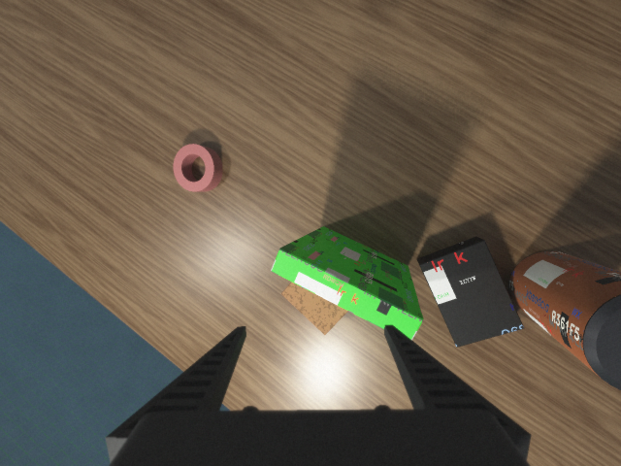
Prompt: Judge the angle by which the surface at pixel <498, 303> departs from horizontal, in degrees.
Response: 0°

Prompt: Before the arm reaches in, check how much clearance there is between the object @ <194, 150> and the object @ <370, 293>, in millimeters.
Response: 138 millimetres

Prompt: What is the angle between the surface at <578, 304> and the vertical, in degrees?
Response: 0°

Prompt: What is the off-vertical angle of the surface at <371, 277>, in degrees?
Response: 0°

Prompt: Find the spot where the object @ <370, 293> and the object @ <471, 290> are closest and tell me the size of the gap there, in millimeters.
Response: 11 millimetres

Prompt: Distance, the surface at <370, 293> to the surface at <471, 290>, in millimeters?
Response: 145 millimetres

